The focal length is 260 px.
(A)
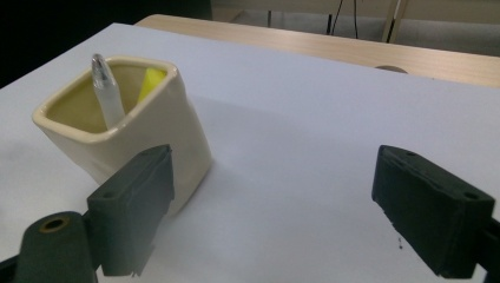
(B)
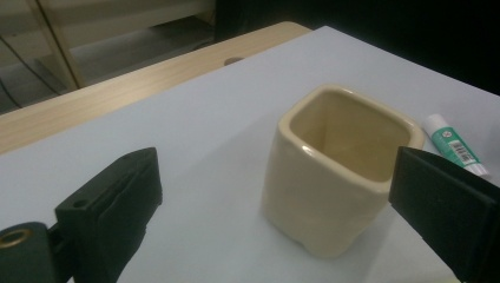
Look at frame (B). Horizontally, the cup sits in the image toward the right.
